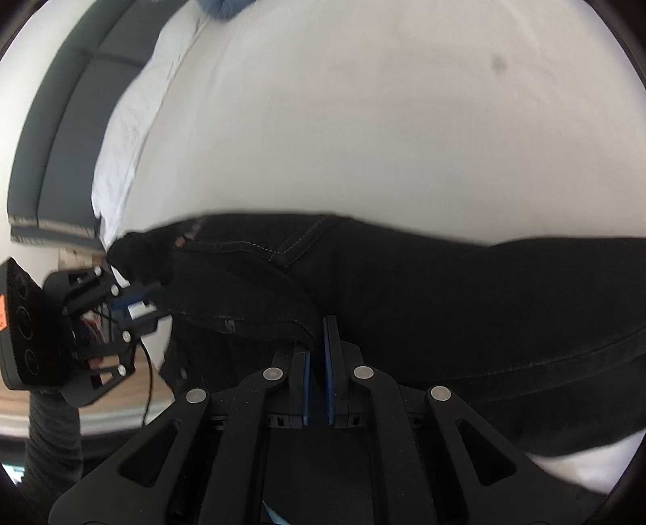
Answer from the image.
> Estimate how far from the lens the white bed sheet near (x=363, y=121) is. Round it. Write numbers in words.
fifteen centimetres
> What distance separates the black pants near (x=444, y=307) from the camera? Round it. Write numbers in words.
thirteen centimetres
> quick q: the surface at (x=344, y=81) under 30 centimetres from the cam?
yes
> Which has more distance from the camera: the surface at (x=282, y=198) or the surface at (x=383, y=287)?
the surface at (x=282, y=198)
